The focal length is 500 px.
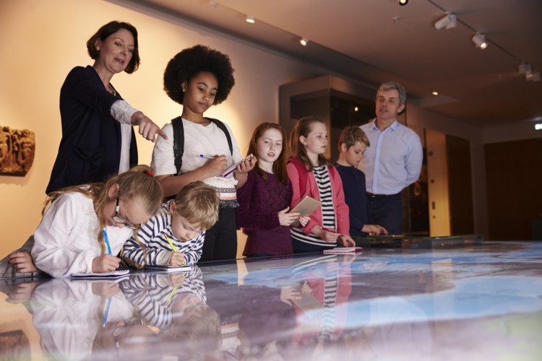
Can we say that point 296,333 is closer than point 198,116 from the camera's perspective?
Yes

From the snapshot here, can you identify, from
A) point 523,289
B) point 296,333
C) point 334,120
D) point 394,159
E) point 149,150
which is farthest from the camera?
point 334,120

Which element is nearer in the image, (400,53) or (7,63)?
(7,63)

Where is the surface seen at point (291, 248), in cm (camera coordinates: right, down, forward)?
(10, 32, 233)

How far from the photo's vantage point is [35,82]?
349cm

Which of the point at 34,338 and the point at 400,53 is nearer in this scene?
the point at 34,338

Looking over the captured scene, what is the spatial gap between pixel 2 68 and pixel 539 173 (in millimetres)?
8975

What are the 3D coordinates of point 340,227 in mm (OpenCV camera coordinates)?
(363, 242, 2590)

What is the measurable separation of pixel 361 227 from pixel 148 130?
1568mm

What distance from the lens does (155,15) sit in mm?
4320

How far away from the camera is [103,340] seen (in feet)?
1.94

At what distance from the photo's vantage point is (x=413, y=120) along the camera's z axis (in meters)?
7.64

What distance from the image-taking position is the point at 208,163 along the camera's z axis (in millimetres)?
1896

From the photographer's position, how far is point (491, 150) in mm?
9828

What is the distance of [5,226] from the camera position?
3297 millimetres

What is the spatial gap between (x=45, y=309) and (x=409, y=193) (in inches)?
256

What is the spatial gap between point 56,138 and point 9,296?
9.24ft

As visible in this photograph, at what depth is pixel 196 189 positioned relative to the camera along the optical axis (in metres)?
1.73

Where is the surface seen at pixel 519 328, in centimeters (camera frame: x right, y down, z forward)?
(29, 17, 59)

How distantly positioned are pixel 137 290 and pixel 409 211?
6.01m

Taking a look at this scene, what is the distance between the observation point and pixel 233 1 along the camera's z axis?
3885 millimetres

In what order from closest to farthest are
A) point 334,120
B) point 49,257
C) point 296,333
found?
point 296,333 → point 49,257 → point 334,120

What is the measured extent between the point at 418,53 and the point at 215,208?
4.29m
